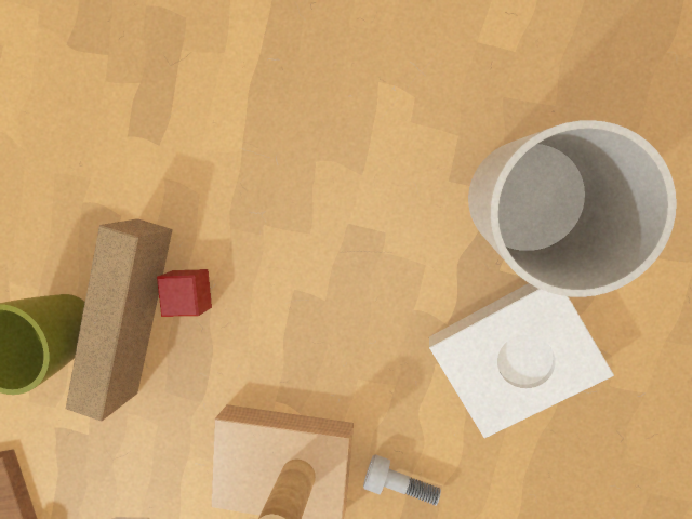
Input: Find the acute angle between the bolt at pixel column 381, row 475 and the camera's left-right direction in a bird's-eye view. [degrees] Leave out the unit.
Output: 18
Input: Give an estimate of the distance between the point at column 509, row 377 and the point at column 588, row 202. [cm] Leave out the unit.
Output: 9
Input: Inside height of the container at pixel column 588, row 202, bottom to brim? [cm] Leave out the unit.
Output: 9
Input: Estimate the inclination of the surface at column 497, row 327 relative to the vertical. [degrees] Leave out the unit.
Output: 90
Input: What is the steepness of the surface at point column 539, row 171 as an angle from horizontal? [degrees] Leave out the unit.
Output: 0
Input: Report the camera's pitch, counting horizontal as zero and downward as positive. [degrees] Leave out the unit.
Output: 78
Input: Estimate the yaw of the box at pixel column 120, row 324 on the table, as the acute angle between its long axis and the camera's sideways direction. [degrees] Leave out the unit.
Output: 74
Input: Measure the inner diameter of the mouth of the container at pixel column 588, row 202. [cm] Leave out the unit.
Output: 5
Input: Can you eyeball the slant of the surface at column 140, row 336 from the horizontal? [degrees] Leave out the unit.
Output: 90
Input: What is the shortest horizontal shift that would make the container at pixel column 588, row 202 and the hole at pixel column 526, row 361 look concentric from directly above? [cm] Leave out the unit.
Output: 8
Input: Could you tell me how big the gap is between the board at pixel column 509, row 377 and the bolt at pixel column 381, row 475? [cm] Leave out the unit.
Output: 4
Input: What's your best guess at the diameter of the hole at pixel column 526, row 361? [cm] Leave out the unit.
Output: 3
